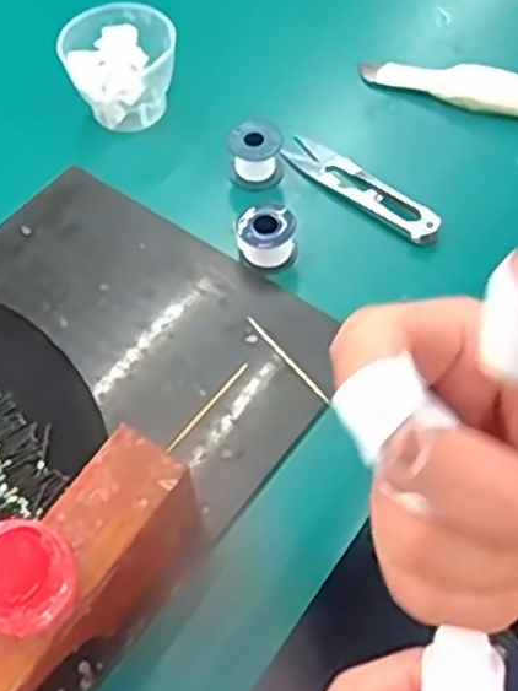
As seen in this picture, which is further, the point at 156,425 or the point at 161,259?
the point at 161,259

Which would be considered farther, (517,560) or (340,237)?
(340,237)

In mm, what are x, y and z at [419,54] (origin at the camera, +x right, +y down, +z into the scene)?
(102, -185, 537)

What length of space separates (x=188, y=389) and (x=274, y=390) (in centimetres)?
3.9

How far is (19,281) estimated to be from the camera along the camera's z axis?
431 millimetres

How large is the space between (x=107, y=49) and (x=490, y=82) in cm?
22.4

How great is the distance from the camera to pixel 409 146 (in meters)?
0.486

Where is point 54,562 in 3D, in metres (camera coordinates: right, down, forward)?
(-0.068, 0.072, 0.291)

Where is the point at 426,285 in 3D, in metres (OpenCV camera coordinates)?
(0.088, -0.032, 0.451)

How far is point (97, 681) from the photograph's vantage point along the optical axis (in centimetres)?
33.2

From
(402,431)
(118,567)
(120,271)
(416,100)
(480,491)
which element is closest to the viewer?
(402,431)

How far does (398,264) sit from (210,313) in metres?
0.105

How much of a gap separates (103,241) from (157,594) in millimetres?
187

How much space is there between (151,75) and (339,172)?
0.126 meters

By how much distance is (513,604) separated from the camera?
205 millimetres

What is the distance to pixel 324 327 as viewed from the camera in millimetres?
412

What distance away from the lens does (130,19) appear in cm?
49.0

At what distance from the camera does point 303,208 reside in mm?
466

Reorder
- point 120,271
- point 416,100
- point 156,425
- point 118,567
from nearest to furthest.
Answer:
point 118,567 → point 156,425 → point 120,271 → point 416,100

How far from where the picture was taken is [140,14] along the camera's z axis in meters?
0.485

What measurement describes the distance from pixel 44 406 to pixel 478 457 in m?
0.246

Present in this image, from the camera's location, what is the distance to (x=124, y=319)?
1.377 ft

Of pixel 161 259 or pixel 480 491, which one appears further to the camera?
pixel 161 259
